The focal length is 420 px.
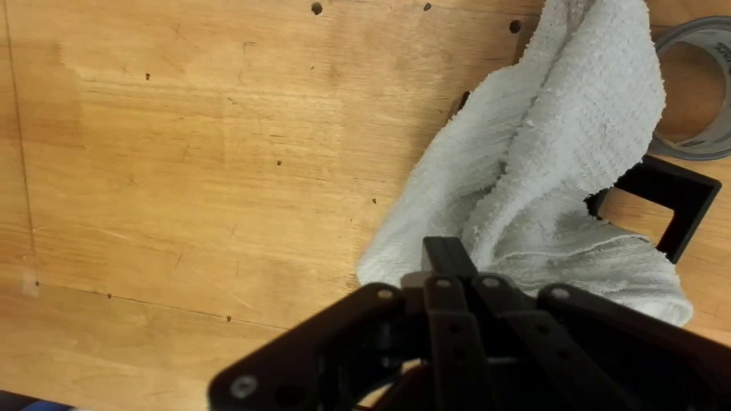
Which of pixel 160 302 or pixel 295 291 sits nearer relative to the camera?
pixel 295 291

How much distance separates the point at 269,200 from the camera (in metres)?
0.388

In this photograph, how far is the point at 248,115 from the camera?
37.4cm

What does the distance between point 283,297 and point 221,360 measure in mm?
104

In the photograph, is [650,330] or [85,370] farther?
[85,370]

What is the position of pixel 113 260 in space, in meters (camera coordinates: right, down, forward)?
(-0.261, 0.054, 0.430)

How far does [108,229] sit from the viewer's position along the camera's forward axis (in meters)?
0.424

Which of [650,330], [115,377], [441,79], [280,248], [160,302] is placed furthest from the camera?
[115,377]

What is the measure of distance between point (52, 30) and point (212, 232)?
23.5cm

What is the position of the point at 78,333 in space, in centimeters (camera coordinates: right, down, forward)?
(-31.6, 13.7, 45.9)

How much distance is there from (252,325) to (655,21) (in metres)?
0.429

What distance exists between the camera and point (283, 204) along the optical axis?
38.7 centimetres

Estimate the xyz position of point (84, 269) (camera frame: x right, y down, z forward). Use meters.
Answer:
(-0.296, 0.065, 0.439)

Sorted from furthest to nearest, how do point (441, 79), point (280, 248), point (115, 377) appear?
1. point (115, 377)
2. point (280, 248)
3. point (441, 79)

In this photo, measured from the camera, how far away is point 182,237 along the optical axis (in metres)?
0.411

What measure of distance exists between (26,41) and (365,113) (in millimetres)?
328

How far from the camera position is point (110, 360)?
46.0 cm

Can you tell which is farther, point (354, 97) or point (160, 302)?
point (160, 302)

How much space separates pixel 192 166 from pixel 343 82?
16.4 centimetres

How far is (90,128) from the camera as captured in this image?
15.82 inches

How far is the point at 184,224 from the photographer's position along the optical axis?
40.8 cm

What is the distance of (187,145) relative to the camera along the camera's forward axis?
39.0cm
